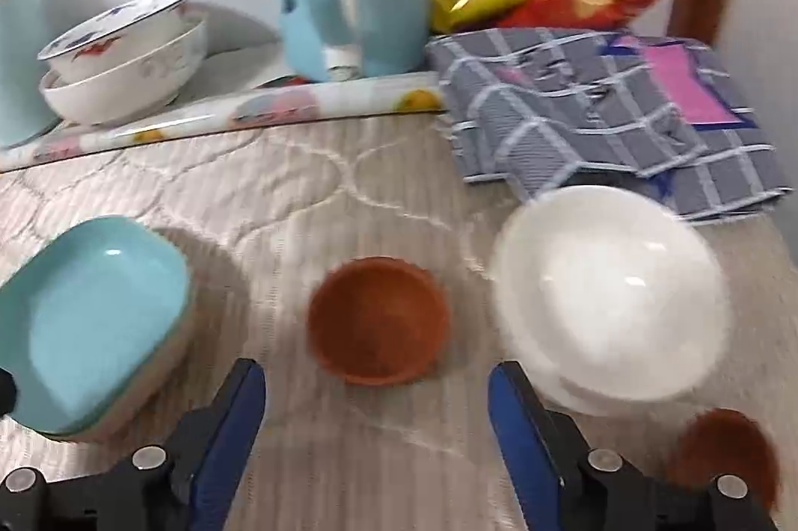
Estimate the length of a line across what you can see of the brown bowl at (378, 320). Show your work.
Physical size: about 7.0 cm
Edges: (307, 321), (449, 321)
Apparent size = 449 - 307 = 142 px
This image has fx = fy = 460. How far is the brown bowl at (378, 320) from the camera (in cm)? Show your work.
Distance from the camera = focal length * physical size / apparent size = 460 * 7.0 / 142 = 22.7 cm
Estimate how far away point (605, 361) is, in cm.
21.1
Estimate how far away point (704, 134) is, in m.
0.284
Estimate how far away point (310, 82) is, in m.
0.426
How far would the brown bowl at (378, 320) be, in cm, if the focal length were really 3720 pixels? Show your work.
Distance from the camera = focal length * physical size / apparent size = 3720 * 7.0 / 142 = 183.4 cm
